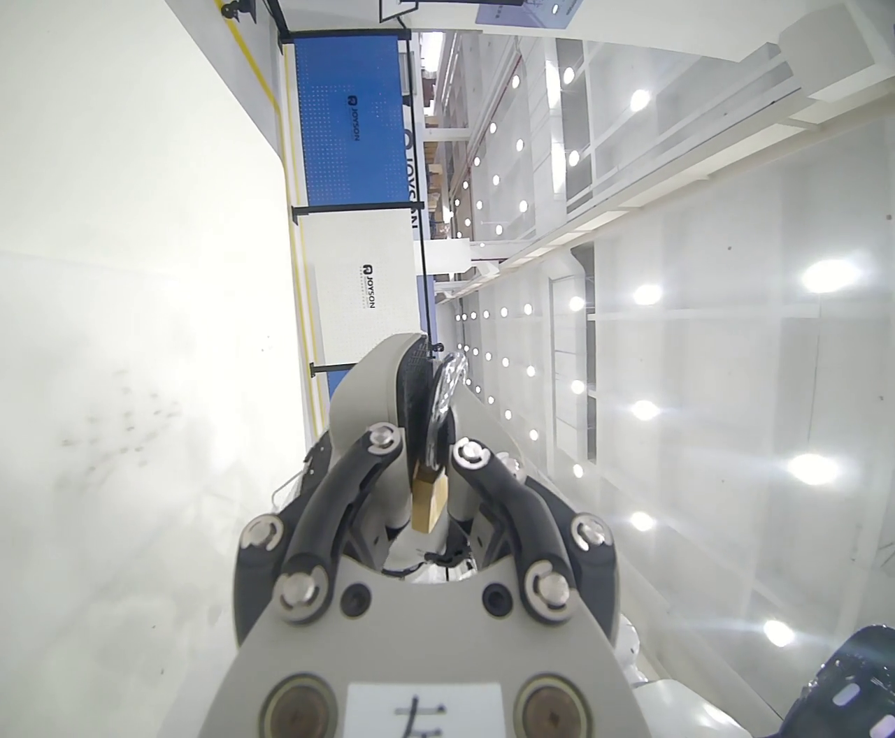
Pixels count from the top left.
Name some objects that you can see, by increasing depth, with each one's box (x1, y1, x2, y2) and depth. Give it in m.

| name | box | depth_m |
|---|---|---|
| blue partition panel | [294, 36, 410, 205] | 2.786 |
| white partition panel | [301, 210, 420, 365] | 3.003 |

